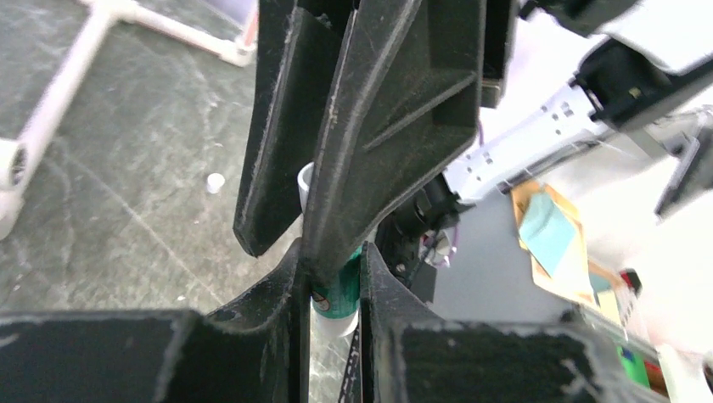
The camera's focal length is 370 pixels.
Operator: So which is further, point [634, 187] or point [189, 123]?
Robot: point [634, 187]
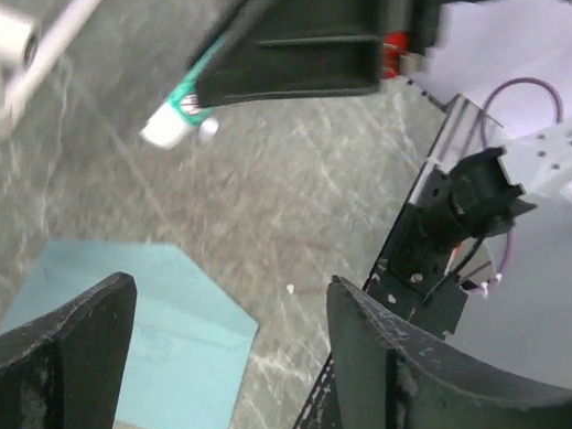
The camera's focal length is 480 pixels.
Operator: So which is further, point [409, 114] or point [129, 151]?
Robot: point [409, 114]
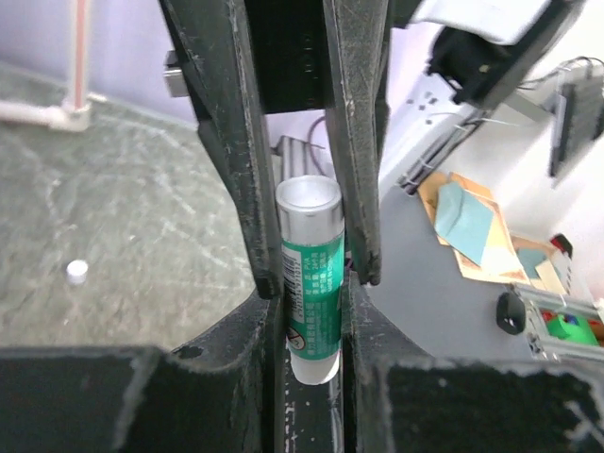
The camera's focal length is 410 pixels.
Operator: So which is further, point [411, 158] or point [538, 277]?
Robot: point [538, 277]
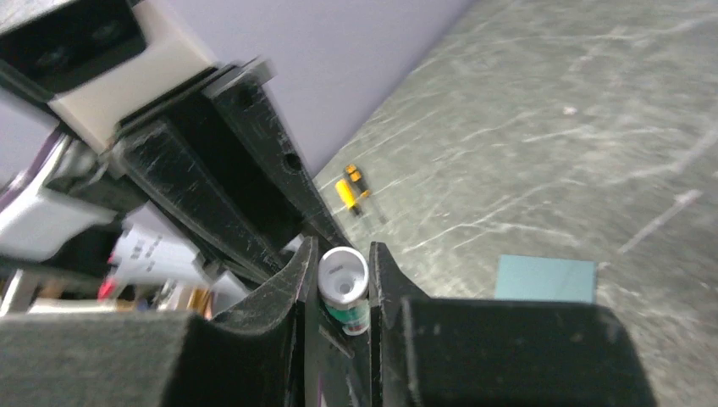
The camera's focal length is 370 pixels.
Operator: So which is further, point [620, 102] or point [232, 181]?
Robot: point [620, 102]
